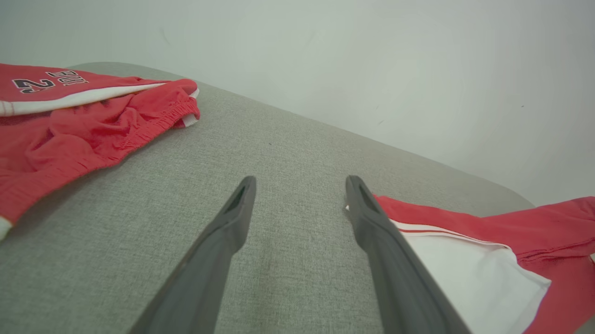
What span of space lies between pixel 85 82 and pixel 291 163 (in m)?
0.23

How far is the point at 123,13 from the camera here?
46.6 cm

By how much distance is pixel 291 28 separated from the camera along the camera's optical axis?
1.644ft

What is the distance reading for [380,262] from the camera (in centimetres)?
6.8

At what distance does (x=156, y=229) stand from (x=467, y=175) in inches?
23.42

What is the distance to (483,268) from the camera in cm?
19.9

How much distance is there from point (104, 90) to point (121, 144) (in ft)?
0.26

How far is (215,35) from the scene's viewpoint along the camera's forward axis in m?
0.50

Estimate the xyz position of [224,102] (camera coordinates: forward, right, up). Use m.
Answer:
(0.337, -0.104, 0.086)

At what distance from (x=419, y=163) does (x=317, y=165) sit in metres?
0.26

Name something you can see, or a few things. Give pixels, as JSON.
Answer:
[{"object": "garment", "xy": [534, 228]}]

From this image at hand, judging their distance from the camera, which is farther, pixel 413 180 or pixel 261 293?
pixel 413 180

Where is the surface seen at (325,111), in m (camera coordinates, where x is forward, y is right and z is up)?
(0.601, 0.080, 0.131)

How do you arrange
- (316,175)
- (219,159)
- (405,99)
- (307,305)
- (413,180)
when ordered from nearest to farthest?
(307,305) → (219,159) → (316,175) → (413,180) → (405,99)

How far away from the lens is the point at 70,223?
0.444ft

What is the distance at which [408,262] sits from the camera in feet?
0.20

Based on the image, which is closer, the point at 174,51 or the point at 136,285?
the point at 136,285

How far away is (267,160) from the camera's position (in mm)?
248
